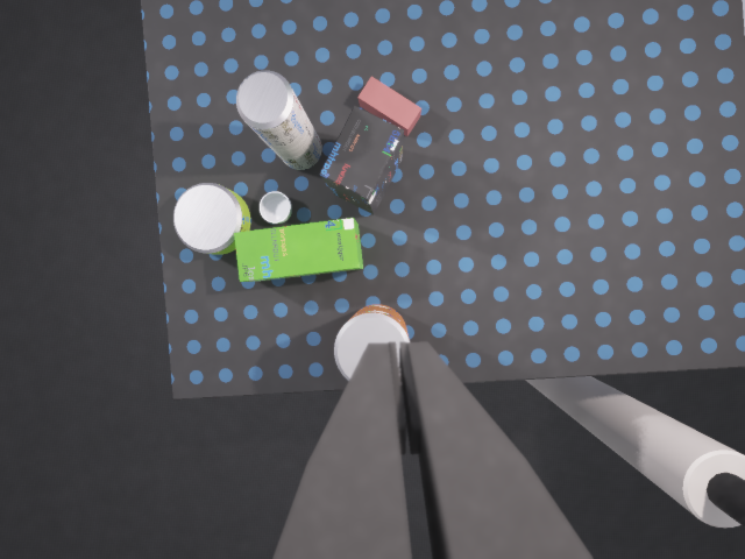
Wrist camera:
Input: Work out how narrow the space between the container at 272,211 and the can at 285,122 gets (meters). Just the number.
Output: 0.035
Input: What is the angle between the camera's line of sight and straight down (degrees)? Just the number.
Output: 4
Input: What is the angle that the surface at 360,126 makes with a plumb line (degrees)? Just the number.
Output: 90
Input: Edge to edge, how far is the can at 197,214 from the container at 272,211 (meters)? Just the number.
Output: 0.017
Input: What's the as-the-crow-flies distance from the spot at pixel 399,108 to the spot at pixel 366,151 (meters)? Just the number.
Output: 0.109
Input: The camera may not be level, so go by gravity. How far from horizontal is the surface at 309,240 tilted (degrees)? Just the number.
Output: 0
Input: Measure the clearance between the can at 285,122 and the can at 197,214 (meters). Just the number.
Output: 0.071
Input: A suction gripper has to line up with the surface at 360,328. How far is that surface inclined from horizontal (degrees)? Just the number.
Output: 0
